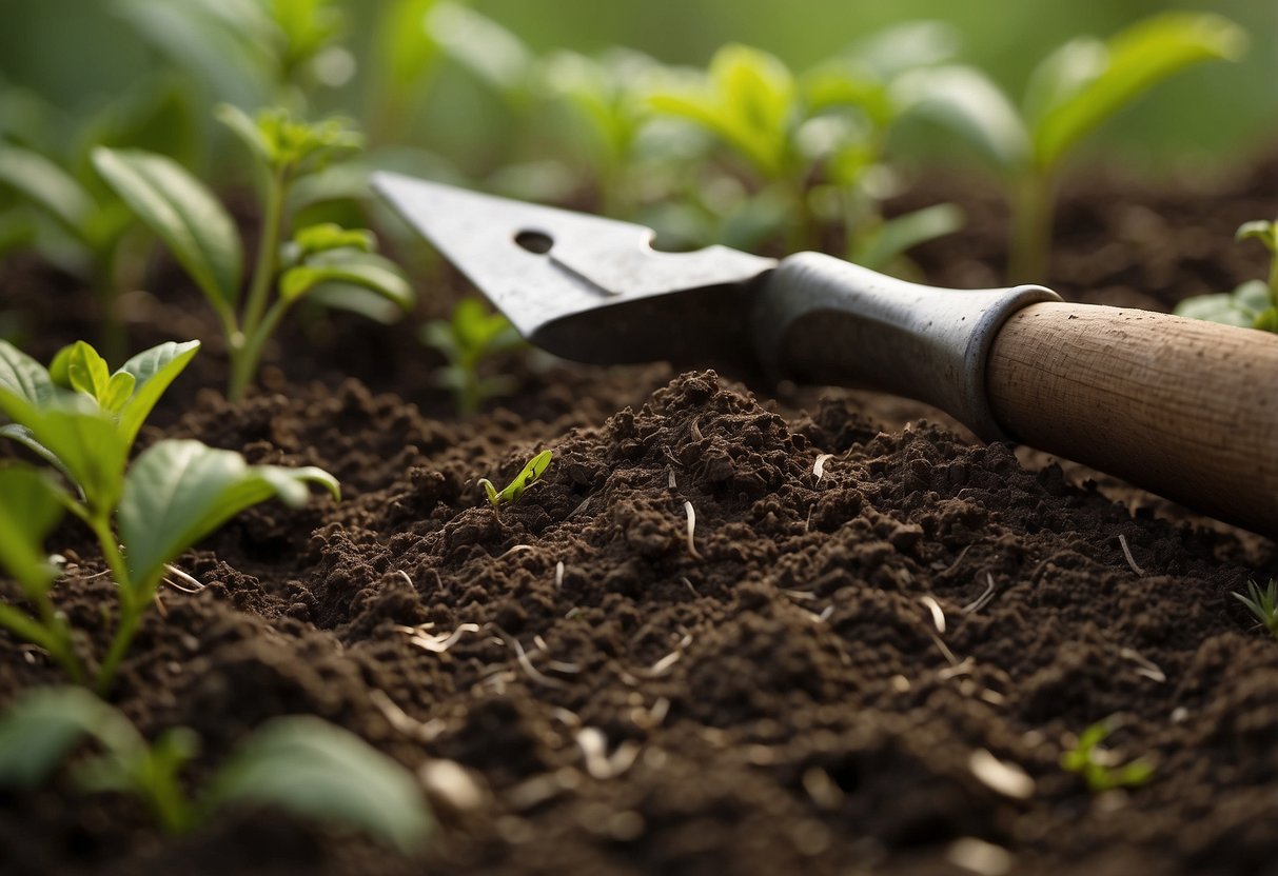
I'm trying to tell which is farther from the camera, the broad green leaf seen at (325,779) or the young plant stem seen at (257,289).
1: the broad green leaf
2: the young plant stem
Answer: 2: the young plant stem
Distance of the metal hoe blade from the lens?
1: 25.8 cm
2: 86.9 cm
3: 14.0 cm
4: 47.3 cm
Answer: 4: 47.3 cm
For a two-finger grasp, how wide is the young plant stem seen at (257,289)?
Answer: 0.6 cm
